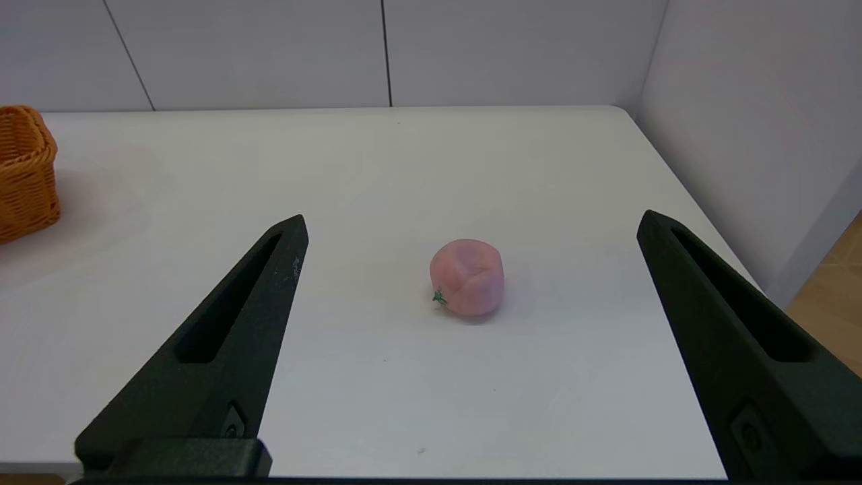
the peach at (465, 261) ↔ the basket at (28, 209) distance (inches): 20.3
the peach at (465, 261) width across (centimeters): 6.3
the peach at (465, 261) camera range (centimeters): 37.7
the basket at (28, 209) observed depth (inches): 19.4
